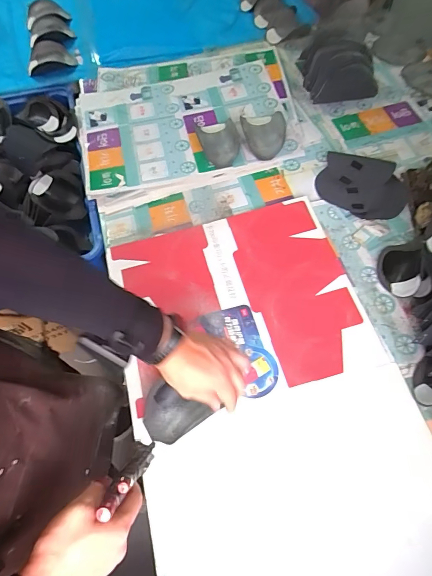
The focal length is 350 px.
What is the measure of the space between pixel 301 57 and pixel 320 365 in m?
0.951

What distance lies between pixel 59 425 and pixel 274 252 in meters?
0.503

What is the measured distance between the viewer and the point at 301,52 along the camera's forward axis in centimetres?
106.5

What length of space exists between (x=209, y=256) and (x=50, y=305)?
0.422 meters

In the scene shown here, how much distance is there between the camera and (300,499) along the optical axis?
1.884 feet

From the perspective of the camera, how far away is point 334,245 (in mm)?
750

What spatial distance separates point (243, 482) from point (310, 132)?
839 millimetres

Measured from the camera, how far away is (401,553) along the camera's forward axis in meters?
0.537

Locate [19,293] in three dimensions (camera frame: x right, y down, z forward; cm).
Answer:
(-20.3, 0.5, 36.2)

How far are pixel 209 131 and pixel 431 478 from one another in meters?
0.889

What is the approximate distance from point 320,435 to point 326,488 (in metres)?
0.080

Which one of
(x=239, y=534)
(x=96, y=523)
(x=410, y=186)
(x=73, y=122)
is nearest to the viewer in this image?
(x=96, y=523)

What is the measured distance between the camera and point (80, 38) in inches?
46.49

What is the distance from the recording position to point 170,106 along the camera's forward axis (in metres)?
0.997

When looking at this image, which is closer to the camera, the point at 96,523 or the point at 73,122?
the point at 96,523

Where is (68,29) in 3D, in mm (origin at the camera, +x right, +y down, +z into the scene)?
(-501, -879, 1192)

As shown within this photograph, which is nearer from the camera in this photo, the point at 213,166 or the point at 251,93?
the point at 213,166

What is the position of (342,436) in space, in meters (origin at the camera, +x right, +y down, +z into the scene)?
(0.219, 0.256, 0.607)

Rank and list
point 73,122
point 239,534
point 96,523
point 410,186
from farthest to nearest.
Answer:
point 73,122, point 410,186, point 239,534, point 96,523

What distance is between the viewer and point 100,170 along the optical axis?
0.881 metres

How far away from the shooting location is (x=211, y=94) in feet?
3.318

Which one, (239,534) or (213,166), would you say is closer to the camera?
(239,534)

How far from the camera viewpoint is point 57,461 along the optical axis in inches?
17.30
